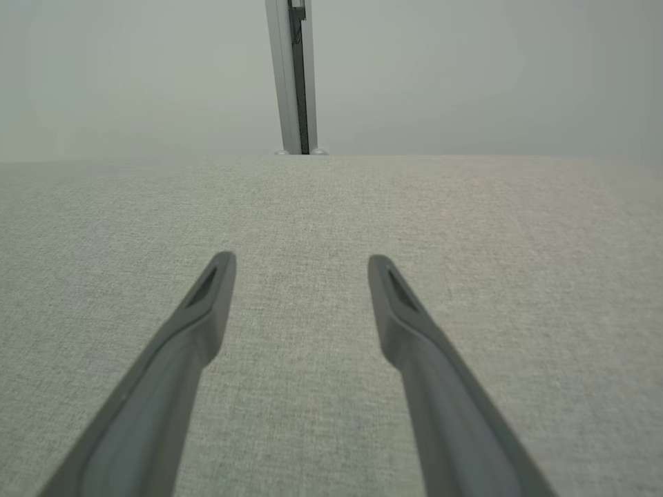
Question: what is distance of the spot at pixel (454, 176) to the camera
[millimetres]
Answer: Close to 325 mm.

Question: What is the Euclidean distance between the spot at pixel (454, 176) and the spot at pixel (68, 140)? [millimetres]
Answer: That's roughly 810 mm.

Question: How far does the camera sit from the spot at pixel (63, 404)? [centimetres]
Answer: It's roughly 15.0 cm from the lens.

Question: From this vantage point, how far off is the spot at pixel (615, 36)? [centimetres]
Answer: The spot at pixel (615, 36) sits about 52.2 cm away.

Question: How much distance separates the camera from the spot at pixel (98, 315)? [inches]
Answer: About 7.5 in.

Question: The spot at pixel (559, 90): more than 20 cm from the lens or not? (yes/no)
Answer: Yes

